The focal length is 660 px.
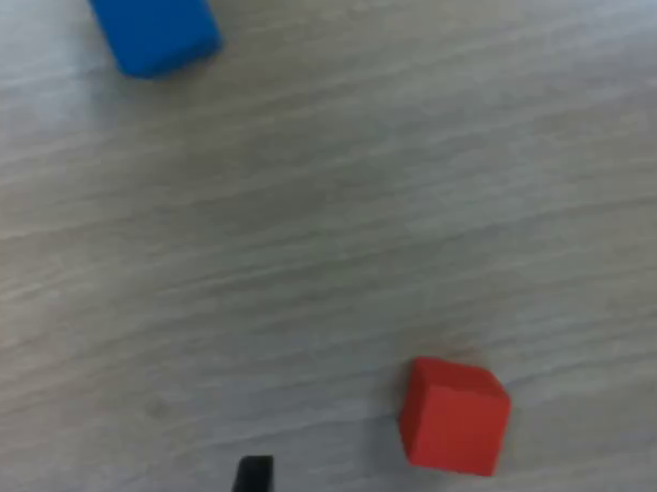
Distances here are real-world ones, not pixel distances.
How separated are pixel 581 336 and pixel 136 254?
14.6 cm

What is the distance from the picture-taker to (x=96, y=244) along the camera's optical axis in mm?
208

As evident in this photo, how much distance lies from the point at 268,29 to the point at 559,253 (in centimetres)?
11.4

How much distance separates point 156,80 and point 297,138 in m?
0.04

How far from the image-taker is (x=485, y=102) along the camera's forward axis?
0.20 metres

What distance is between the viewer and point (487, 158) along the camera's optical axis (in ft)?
0.67

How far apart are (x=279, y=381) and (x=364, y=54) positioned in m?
0.11

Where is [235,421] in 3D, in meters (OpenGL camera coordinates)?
(-0.031, -0.059, -0.221)

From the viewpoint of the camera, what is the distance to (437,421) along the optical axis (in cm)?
19.5

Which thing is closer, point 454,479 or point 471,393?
point 471,393

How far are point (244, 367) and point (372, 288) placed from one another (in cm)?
5.0

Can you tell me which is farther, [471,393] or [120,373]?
[120,373]

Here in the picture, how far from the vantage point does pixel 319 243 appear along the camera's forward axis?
0.688 ft

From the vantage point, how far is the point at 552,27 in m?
0.20

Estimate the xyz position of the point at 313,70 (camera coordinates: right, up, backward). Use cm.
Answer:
(-0.5, 5.3, -19.9)

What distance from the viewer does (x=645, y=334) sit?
0.714ft

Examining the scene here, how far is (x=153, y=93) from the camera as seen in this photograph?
200mm

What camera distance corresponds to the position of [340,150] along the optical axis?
20.4cm

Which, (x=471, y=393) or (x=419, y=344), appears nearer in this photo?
(x=471, y=393)

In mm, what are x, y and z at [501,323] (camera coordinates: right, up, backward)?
(56, -25, -216)

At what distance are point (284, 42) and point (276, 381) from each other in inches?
4.23
